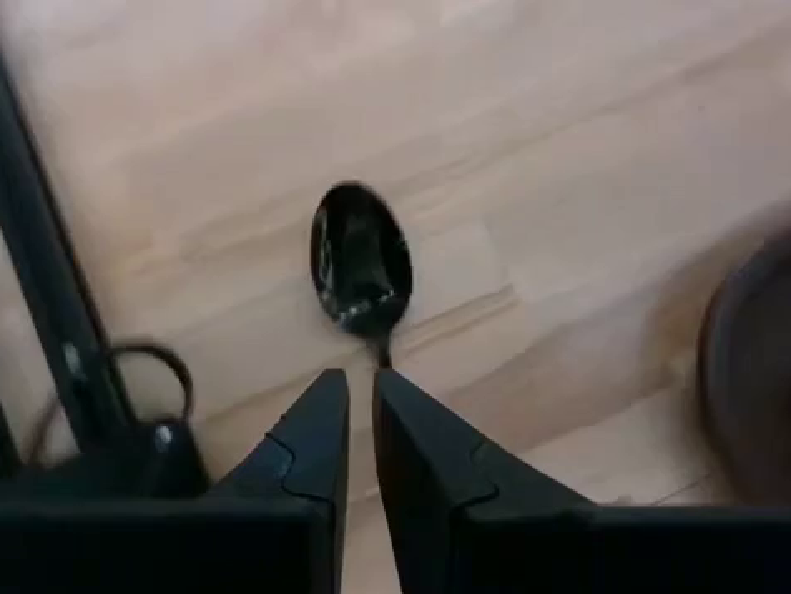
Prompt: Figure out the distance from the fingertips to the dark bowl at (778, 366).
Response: 22.0 centimetres

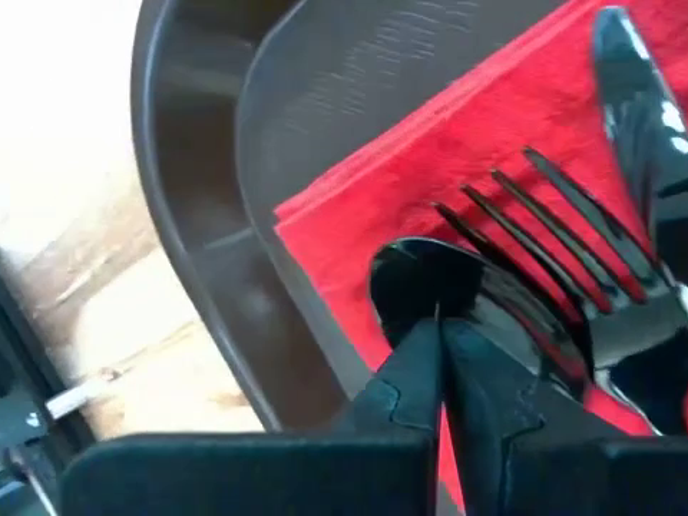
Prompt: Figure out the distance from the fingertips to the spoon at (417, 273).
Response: 1.8 centimetres

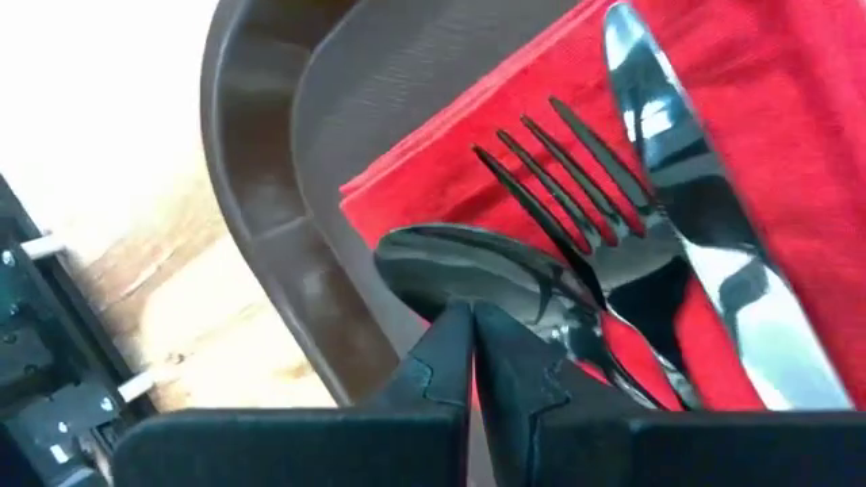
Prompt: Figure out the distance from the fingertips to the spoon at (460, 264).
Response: 1.6 centimetres

